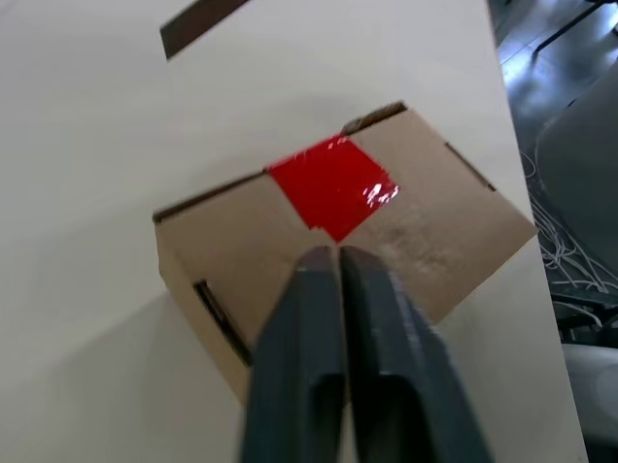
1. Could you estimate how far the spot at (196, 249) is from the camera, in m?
The camera is 0.120 m from the spot at (196, 249).
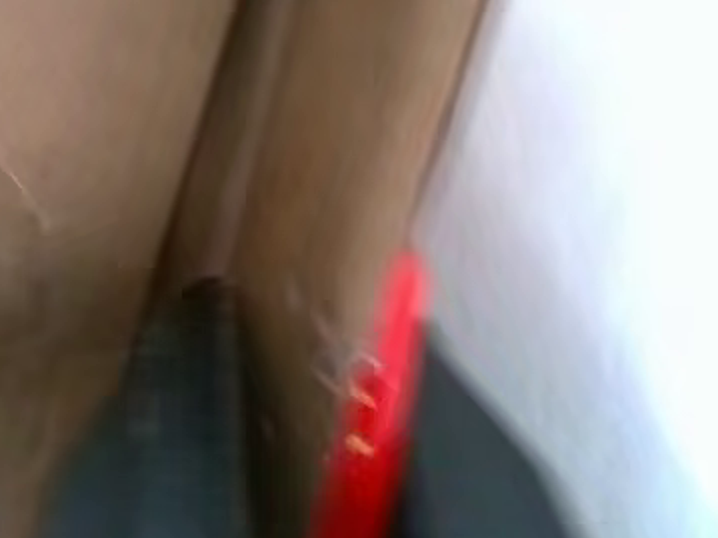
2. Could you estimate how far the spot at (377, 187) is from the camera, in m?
The camera is 0.071 m from the spot at (377, 187).
